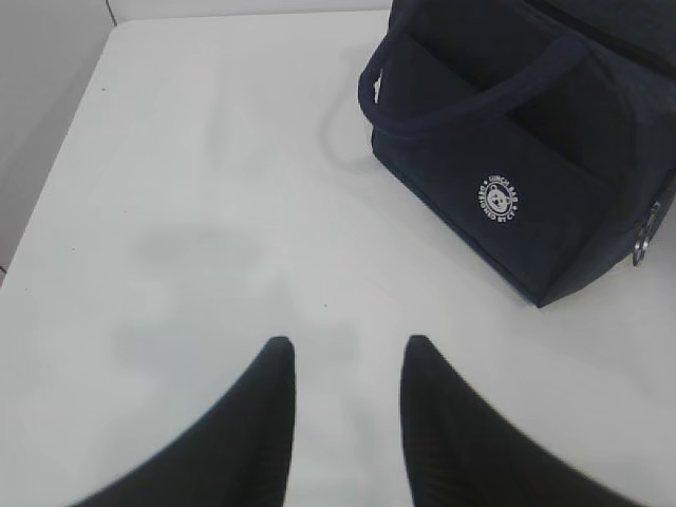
Along the gripper's own axes, the bag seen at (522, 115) is offset from the fingertips by 109 mm to the right, 30 mm up and 228 mm forward.
In this image, the white round logo sits on the gripper's right.
The white round logo sits 371 mm from the camera.
